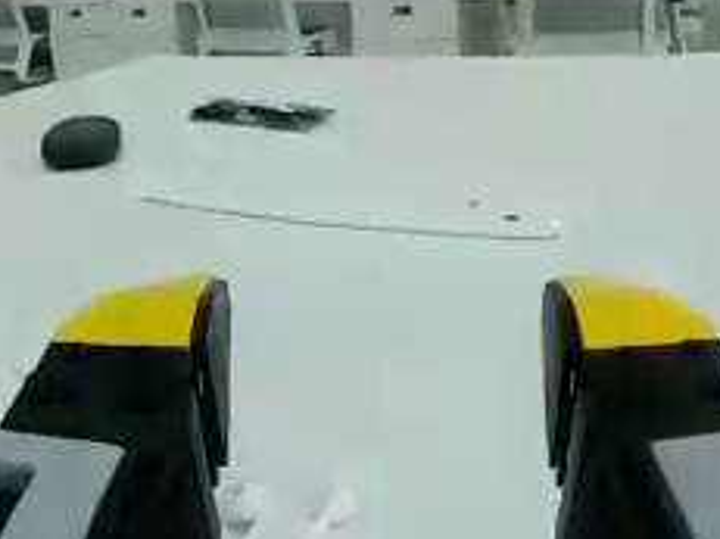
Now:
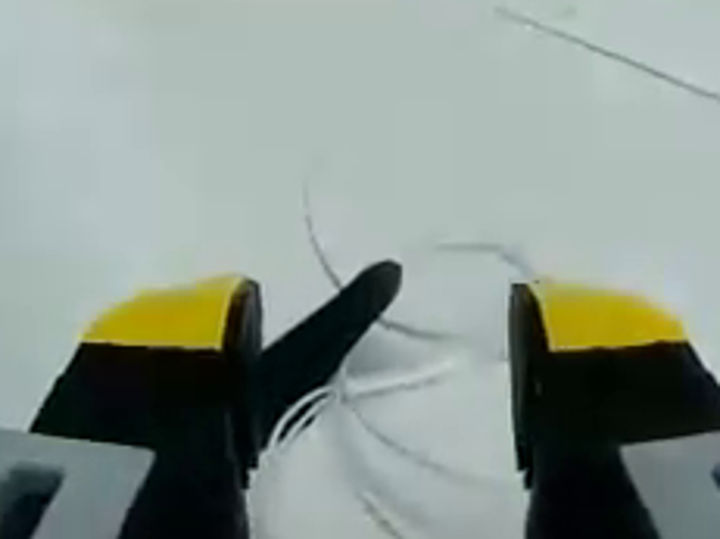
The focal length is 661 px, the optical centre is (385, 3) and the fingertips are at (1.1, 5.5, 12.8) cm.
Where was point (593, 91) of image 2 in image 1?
[224, 247]
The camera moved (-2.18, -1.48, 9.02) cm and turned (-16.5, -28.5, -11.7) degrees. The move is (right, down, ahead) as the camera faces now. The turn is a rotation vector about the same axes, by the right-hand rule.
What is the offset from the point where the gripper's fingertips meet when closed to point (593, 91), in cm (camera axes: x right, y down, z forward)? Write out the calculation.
Match in image 1: (224, 247)
Lens distortion: too large to triangulate
Depth ~ 31.2 cm
Right of the camera ~ 10.3 cm
Down from the camera ~ 4.3 cm
From the fingertips = (right, down, depth) - fingertips = (10.3, 4.3, 31.2) - (1.1, 5.5, 12.8) = (9.2, -1.2, 18.4) cm
Between the fingers? no
